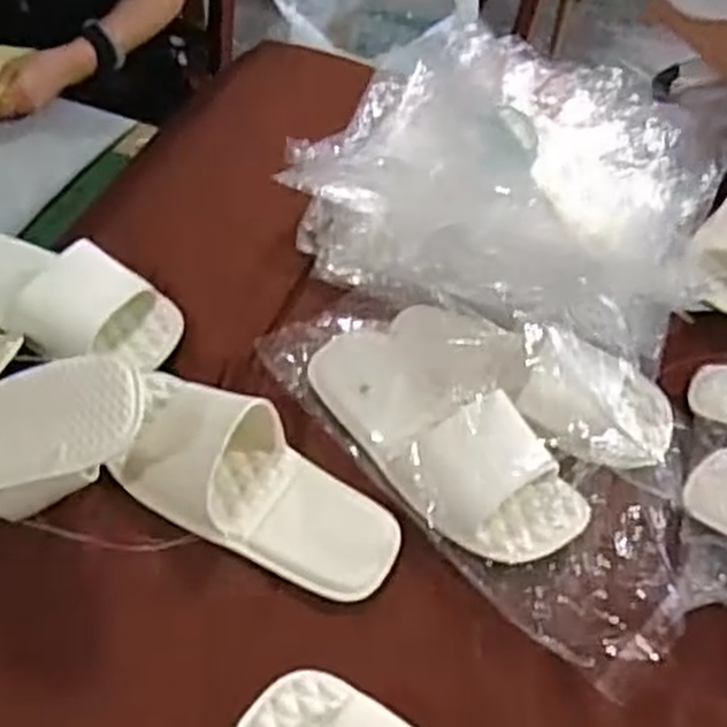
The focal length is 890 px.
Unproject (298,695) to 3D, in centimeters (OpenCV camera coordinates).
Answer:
(-3.9, 20.2, 54.6)

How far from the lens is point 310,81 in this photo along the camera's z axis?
39.98 inches

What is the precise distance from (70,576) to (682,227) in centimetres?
61.7

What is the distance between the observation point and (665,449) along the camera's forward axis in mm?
675

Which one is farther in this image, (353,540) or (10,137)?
(10,137)

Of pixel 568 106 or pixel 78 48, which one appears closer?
pixel 568 106

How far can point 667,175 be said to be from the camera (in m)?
0.866

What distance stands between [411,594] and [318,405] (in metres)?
0.163

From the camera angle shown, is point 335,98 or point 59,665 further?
point 335,98

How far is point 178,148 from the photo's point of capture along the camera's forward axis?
3.023ft

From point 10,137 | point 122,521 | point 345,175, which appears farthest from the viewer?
point 10,137

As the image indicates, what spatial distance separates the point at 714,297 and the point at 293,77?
53.2 cm

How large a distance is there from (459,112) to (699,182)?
0.806 feet

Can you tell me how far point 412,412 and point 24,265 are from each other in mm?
350

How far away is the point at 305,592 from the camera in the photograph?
0.591m

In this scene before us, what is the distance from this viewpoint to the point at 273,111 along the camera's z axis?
973 mm

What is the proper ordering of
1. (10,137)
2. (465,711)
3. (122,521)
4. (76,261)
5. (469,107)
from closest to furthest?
(465,711) → (122,521) → (76,261) → (469,107) → (10,137)

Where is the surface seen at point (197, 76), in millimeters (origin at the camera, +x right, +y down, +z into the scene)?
(-277, -479, 1485)

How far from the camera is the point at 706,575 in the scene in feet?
2.032

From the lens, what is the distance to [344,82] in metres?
1.016

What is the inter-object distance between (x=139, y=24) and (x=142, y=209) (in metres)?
0.390

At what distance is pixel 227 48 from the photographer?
1522 mm

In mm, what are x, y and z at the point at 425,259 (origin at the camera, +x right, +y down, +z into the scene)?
(52, -87, 749)
